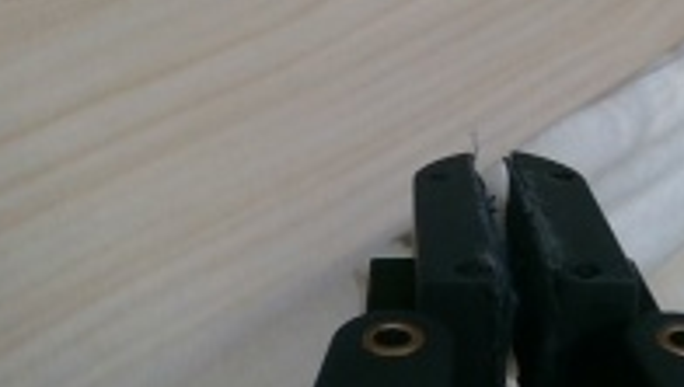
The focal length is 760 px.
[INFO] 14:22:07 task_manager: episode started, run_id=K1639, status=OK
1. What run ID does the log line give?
K1639
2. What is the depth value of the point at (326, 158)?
195 mm.
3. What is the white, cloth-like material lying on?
A pale wood-grain surface
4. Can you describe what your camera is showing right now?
My black gripper fingers are nearly closed in front of a pale wood-grain surface, with a white, cloth-like material lying on the right.
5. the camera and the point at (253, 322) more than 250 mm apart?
No.
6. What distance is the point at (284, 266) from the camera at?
179 mm.
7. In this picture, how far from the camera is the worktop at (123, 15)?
224 mm.
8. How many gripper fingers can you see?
I can see two gripper fingers.
